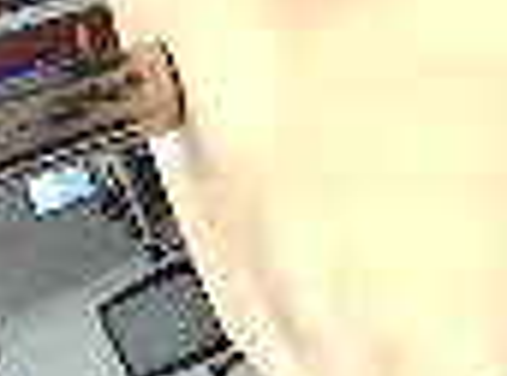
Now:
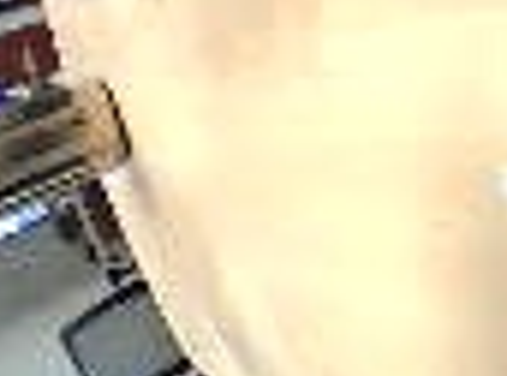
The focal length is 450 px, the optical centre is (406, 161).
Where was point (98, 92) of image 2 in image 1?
[158, 54]
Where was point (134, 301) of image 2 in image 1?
[174, 281]
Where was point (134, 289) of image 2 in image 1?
[175, 270]
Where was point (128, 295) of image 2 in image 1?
[169, 275]
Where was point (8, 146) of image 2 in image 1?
[60, 101]
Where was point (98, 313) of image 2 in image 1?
[137, 291]
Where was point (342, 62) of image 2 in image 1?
[423, 19]
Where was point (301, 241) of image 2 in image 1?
[363, 201]
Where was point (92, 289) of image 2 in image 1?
[134, 265]
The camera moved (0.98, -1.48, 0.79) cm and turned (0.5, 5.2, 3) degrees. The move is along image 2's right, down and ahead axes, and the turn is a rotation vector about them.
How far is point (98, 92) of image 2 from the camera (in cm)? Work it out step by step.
Match in image 1: (158, 54)
Lens distortion: too large to triangulate
Estimated depth ≈ 38.8 cm
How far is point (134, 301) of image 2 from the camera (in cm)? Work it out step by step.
Match in image 1: (174, 281)
Lens distortion: too large to triangulate
Estimated depth ≈ 184.3 cm
